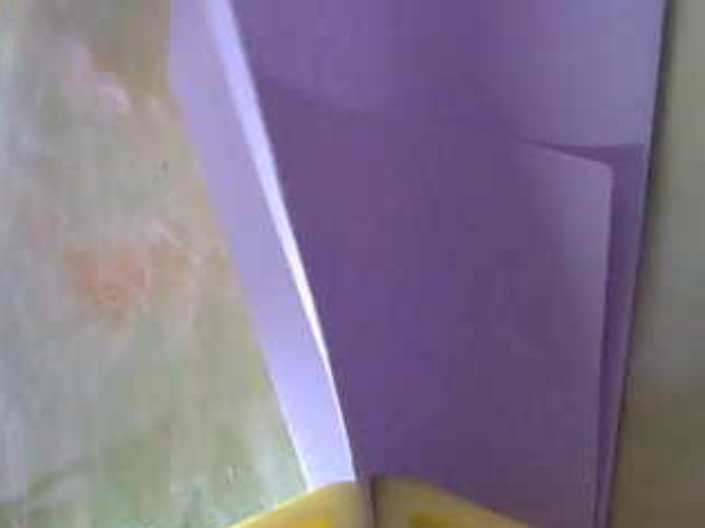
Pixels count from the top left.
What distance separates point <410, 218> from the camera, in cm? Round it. Approx. 9 centimeters
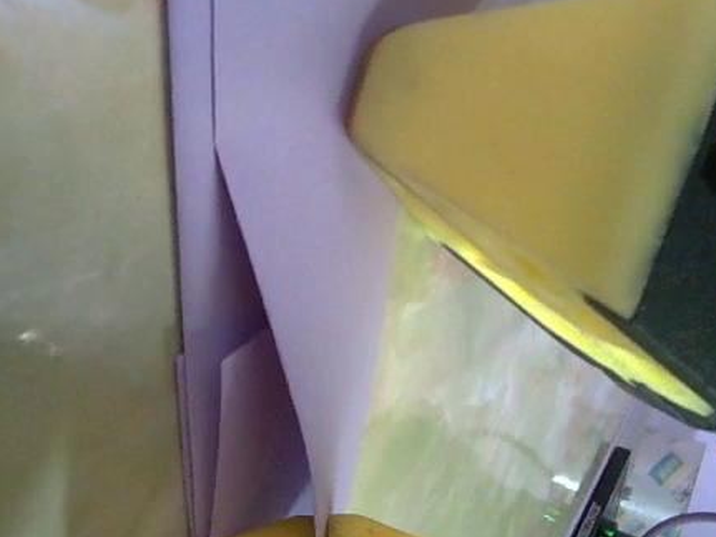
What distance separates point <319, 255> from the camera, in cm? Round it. Approx. 8 centimeters
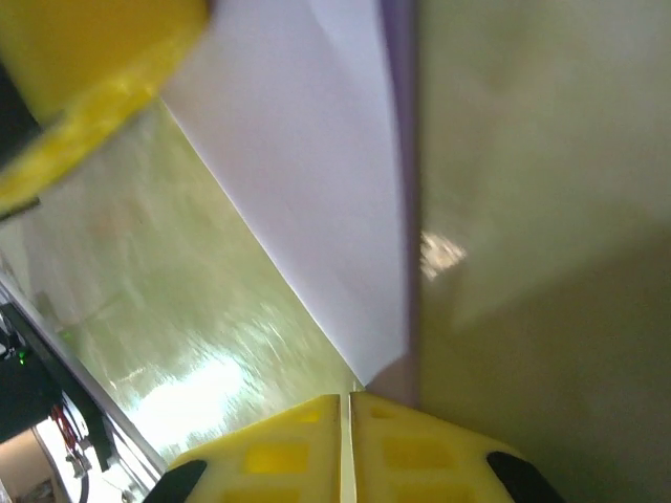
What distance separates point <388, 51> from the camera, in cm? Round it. Approx. 6 centimeters
